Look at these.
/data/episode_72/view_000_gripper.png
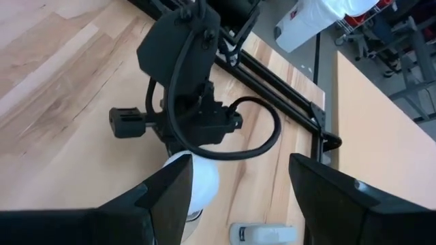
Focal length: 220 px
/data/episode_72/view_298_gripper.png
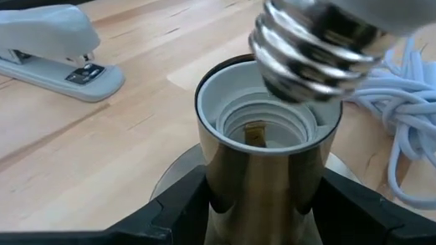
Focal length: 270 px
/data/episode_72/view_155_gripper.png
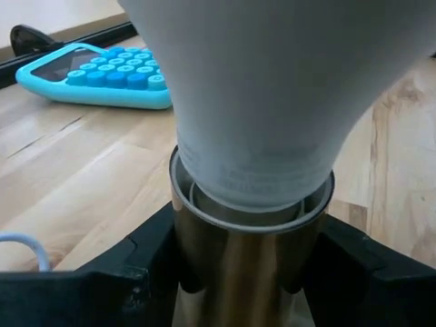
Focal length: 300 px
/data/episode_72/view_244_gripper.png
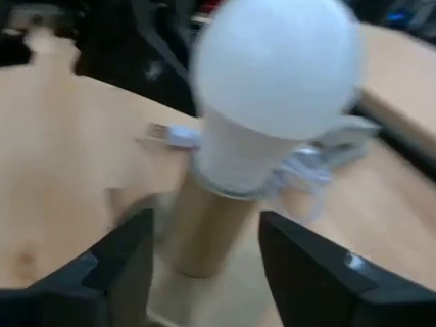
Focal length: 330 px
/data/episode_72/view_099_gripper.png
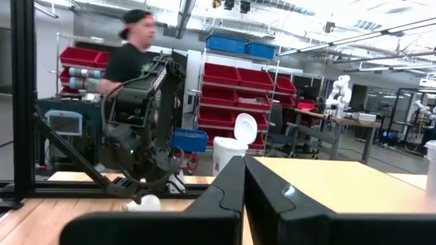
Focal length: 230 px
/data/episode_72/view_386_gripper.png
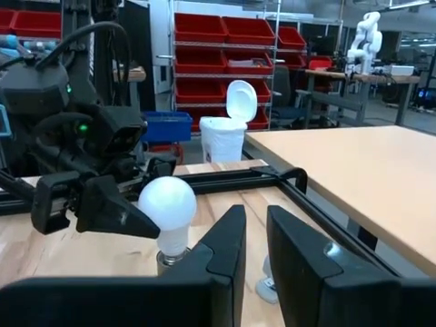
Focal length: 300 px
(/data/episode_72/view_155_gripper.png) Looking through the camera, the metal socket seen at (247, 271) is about 69 mm away.
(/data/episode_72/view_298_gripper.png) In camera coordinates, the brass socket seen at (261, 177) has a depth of 71 mm.
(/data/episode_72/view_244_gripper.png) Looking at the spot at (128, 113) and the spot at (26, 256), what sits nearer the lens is the spot at (26, 256).
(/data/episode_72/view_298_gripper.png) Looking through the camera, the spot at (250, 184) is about 74 mm away.
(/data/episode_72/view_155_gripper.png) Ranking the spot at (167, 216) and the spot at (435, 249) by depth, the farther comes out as the spot at (435, 249).
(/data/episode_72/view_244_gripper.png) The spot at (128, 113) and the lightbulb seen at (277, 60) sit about 232 mm from each other.
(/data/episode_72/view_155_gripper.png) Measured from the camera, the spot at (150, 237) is 73 mm away.
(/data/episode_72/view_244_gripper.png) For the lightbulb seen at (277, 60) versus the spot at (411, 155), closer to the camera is the lightbulb seen at (277, 60).
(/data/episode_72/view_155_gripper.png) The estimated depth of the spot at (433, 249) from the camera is 139 mm.
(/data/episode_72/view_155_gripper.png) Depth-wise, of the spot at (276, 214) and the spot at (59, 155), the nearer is the spot at (276, 214).
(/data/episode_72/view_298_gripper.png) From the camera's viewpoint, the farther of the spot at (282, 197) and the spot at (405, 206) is the spot at (405, 206).
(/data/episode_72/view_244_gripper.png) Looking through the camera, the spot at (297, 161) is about 324 mm away.
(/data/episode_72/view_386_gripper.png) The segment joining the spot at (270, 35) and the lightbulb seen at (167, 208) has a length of 3224 mm.
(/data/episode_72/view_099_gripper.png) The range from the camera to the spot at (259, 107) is 3365 mm.
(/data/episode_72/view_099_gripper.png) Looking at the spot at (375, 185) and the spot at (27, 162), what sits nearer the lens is the spot at (27, 162).
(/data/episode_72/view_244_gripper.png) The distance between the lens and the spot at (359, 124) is 342 mm.
